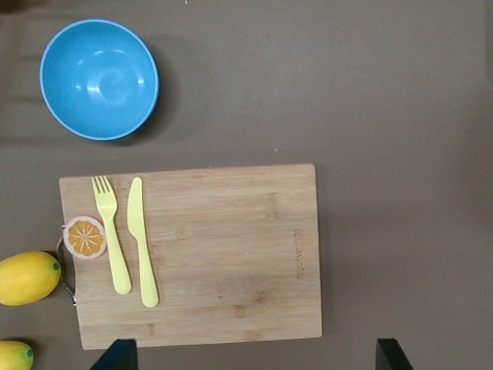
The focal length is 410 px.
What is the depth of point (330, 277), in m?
0.555
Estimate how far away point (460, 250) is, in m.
0.552
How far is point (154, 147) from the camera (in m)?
0.527
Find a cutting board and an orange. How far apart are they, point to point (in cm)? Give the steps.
Cutting board: pixel (234, 237), depth ≈ 53.1 cm
Orange: pixel (84, 236), depth ≈ 52.4 cm
Gap across the image ≈ 19.5 cm
Depth gap = 53.1 − 52.4 = 0.7 cm
Straight-line distance = √(gap across the image² + depth gap²) = √(19.5² + 0.7²) = 19.5 cm
